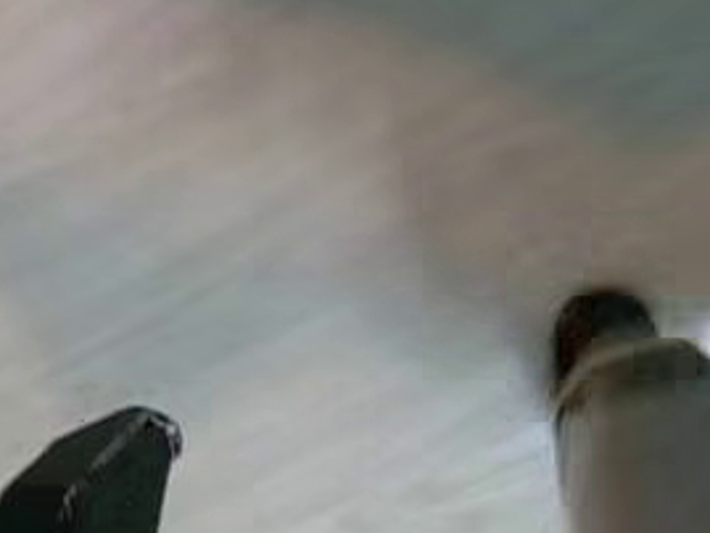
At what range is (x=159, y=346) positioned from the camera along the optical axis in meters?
0.626

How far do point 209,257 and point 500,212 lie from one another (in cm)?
16.4

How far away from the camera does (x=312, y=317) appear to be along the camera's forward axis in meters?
0.611

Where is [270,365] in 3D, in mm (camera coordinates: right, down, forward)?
(-48, 57, 618)

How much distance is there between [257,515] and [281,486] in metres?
0.024

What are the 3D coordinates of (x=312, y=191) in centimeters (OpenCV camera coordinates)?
(-2.3, -4.1, 60.0)

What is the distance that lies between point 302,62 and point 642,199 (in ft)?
0.646

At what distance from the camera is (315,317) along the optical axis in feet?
2.003

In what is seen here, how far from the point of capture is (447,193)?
589 mm

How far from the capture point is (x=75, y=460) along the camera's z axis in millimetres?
92

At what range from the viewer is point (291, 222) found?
1.984 feet

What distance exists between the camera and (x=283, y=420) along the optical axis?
0.621 metres

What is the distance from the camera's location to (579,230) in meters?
0.578

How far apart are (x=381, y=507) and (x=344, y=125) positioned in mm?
219

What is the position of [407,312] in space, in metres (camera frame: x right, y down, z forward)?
(0.030, 0.026, 0.601)

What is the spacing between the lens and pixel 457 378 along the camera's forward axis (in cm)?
60.2

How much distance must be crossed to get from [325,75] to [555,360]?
7.84 inches

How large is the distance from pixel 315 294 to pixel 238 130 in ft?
0.324
